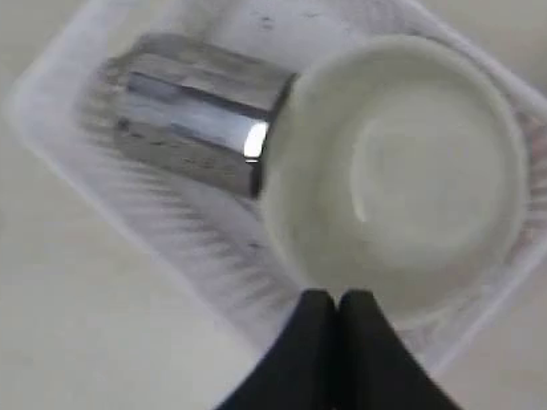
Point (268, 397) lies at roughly three inches from the camera.
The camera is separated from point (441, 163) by thirteen inches.
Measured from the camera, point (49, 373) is fifteen inches away.
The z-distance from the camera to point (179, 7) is fourteen inches.
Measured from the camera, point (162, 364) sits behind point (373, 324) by ten inches.
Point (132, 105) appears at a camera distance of twelve inches.
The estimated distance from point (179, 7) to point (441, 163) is six inches.
